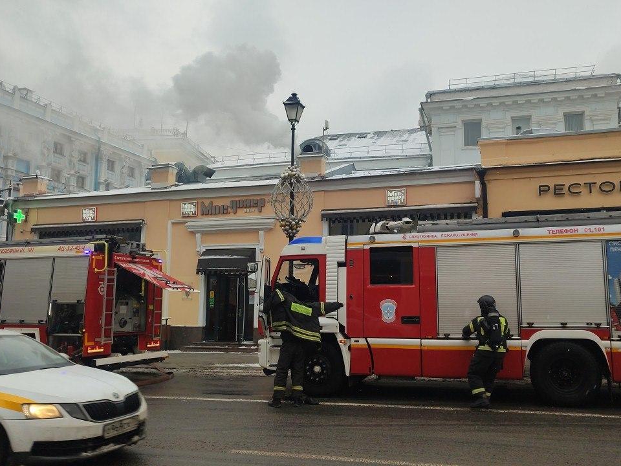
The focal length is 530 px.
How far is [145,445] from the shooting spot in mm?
6035

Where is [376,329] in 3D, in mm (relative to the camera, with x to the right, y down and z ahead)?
(1100, 1596, 8735)

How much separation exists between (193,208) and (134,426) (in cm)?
1341

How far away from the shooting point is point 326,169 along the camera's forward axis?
59.8ft

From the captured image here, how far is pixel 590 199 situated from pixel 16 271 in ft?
45.8

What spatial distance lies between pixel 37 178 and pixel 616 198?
2044 cm

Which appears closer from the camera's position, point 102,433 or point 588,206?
point 102,433

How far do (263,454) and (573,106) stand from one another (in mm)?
22266

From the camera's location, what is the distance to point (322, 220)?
16731 millimetres

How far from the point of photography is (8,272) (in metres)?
12.0

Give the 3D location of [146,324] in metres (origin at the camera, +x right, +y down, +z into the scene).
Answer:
(-3.77, 2.11, 12.57)

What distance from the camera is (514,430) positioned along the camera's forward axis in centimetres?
634

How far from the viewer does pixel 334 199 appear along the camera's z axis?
16.7 metres

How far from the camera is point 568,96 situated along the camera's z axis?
22.5 metres

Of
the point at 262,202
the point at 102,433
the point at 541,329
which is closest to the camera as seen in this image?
the point at 102,433

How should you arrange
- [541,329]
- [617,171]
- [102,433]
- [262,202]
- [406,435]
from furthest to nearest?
[262,202]
[617,171]
[541,329]
[406,435]
[102,433]

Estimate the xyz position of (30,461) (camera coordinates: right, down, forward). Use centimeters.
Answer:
(-241, 197, 476)

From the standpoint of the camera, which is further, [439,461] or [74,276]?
[74,276]

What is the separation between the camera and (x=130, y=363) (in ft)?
36.8

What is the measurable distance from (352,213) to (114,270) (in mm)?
7457

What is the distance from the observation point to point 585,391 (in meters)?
7.55

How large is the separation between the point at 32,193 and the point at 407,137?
63.1 feet

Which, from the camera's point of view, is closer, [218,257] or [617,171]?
[617,171]
